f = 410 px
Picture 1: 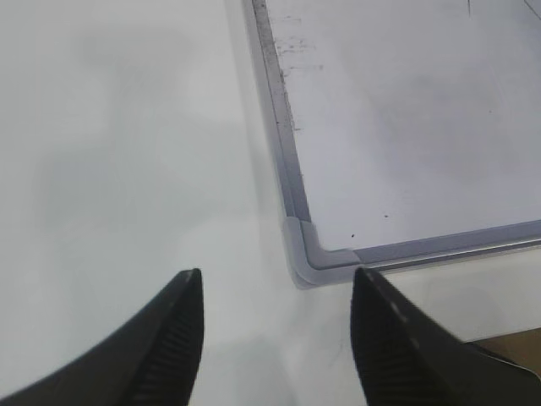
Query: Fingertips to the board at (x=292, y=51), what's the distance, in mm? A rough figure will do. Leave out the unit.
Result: 250
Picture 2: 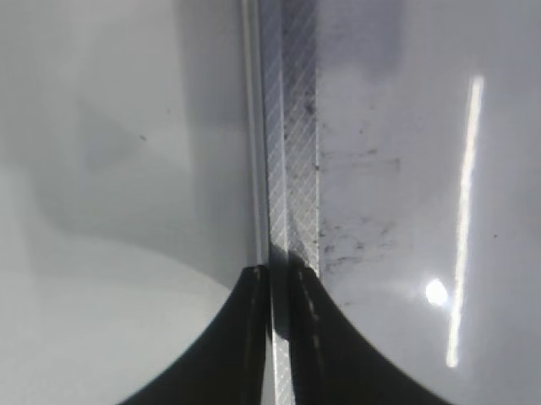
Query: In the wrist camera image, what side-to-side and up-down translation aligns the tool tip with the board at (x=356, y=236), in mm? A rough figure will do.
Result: right by 22, then up by 20
